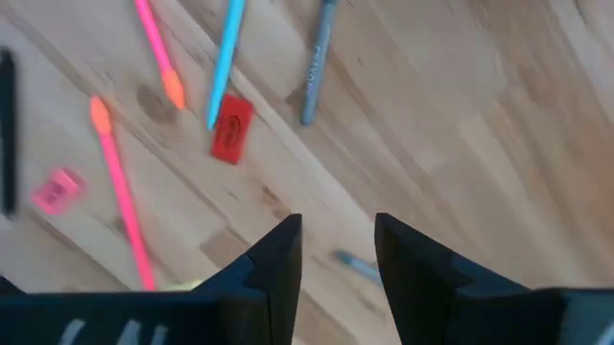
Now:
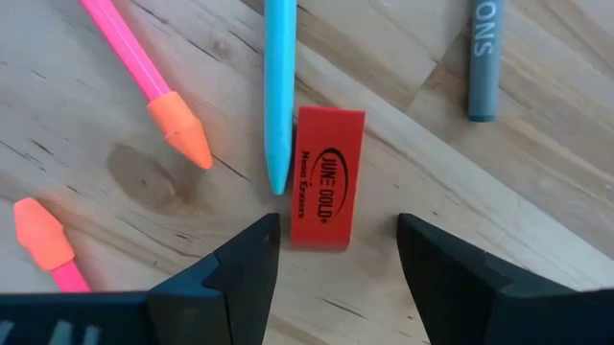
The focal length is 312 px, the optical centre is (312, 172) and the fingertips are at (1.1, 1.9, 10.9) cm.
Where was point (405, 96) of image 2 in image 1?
[275, 101]
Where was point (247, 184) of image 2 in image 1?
[196, 120]
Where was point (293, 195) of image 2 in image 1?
[215, 131]
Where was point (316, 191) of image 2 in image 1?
[225, 132]
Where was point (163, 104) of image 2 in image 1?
[168, 75]
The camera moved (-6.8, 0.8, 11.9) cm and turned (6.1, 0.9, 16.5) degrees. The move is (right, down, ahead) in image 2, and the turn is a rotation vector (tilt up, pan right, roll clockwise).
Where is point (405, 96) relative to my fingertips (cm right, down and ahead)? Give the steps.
Same point in image 1: (275, 101)
Lens distortion: small
Without the rotation = (275, 101) rotated by (-6.1, -0.9, -16.5) degrees = (257, 149)
Shift in x = 257 - 405 = -148 px
Pixels from centre = 257 - 312 = -55 px
Depth = (focal length × move right - pixels from centre × move ahead) / shift = (312 × (-6.8) - (-55) × 11.9) / (-148) = (-2121.6 - (-654.5)) / (-148) = -1467.1 / (-148) = 9.9 cm
Right of the camera = (x - centre x) × depth / focal length = (405 - 312) × 9.9 / 312 = 3.0 cm
Down from the camera = (y - centre y) × depth / focal length = (96 - 172) × 9.9 / 312 = -2.4 cm
Offset = (right, down, depth) - fingertips = (3.0, -2.4, 9.9) - (1.1, 1.9, 10.9) = (1.9, -4.3, -1.0) cm
Between the fingers? no
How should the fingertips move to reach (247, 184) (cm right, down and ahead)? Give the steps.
Same point in image 1: (196, 120)
Lens distortion: small
Without the rotation = (196, 120) rotated by (-6.1, -0.9, -16.5) degrees = (186, 189)
Shift in x = 186 - 247 = -61 px
Pixels from centre = 186 - 312 = -126 px
Depth = (focal length × move right - pixels from centre × move ahead) / shift = (312 × (-6.8) - (-126) × 11.9) / (-61) = (-2121.6 - (-1499.4)) / (-61) = -622.2 / (-61) = 10.2 cm
Right of the camera = (x - centre x) × depth / focal length = (247 - 312) × 10.2 / 312 = -2.1 cm
Down from the camera = (y - centre y) × depth / focal length = (184 - 172) × 10.2 / 312 = 0.4 cm
Offset = (right, down, depth) - fingertips = (-2.1, 0.4, 10.2) - (1.1, 1.9, 10.9) = (-3.2, -1.5, -0.7) cm
Between the fingers? maybe
